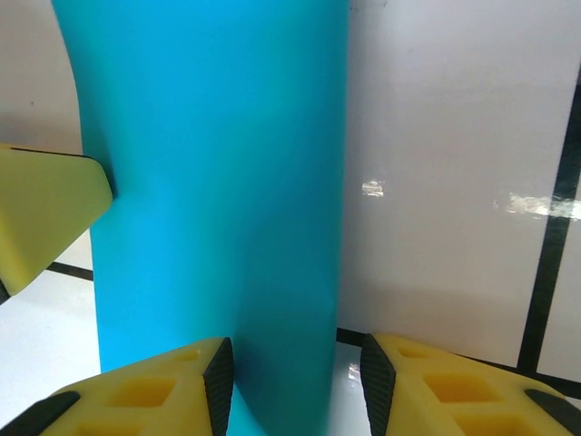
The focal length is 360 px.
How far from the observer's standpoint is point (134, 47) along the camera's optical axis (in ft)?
0.311

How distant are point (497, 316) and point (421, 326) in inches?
0.67

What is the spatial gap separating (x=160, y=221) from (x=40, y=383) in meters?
0.105

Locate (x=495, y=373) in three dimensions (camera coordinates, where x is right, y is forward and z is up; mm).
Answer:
(39, 68, -29)

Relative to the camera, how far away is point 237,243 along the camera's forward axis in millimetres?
94

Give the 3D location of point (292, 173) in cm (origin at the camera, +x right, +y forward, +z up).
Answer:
(0.1, 8.4, 1.1)

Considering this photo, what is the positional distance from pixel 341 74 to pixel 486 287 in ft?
0.192

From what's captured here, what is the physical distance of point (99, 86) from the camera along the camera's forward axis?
0.104 m

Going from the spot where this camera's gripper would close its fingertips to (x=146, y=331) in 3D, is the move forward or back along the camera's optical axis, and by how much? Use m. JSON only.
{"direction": "forward", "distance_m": 0.022}

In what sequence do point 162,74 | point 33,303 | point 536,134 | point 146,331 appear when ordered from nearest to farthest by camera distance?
point 536,134 → point 162,74 → point 146,331 → point 33,303

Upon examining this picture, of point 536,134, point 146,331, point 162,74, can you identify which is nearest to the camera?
point 536,134

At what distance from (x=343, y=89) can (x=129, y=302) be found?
93mm

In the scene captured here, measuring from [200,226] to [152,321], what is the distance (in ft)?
0.125

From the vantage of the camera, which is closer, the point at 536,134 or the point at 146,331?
the point at 536,134

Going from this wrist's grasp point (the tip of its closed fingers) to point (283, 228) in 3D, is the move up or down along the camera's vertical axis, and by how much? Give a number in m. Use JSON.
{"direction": "up", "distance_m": 0.033}

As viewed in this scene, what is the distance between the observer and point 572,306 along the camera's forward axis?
0.076 metres

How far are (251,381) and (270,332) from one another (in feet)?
0.057

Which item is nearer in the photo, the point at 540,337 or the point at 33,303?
the point at 540,337

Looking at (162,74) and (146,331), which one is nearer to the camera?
(162,74)

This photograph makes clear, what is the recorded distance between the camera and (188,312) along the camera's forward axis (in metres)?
0.105

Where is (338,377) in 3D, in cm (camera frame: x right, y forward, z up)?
(1.3, 9.9, -4.3)

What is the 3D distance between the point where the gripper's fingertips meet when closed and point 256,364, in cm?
1.3

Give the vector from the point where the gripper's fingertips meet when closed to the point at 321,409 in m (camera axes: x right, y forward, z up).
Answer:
(0.007, 0.005, -0.017)

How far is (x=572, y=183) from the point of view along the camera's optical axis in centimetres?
7.2

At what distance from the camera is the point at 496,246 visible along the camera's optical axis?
7.9 centimetres

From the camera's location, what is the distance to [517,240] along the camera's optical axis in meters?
0.078

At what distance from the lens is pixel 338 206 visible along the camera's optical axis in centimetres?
8.7
